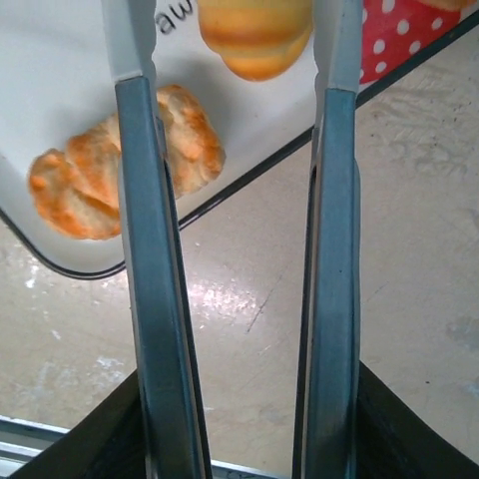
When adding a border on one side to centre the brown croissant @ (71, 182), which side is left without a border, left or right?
right

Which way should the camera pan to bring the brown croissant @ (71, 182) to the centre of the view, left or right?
left

